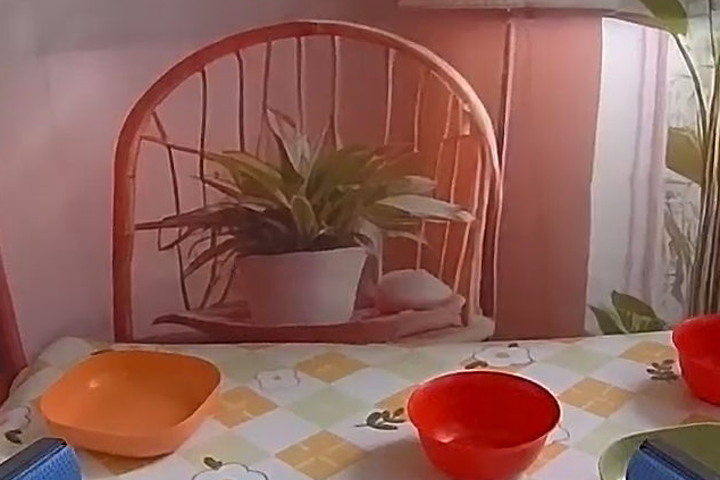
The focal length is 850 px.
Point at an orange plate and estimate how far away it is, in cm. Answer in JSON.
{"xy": [128, 403], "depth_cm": 74.0}
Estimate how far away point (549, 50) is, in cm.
86.5
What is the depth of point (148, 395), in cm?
75.2
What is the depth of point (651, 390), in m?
0.739
